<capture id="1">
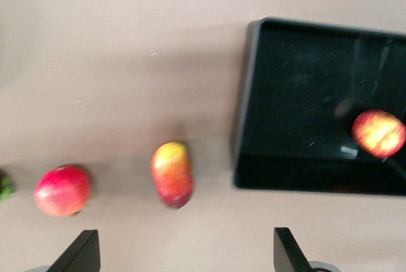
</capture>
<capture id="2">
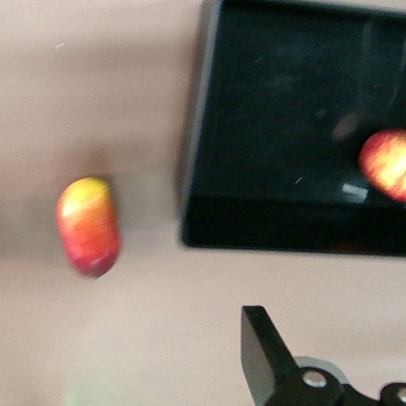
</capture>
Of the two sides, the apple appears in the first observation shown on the right.
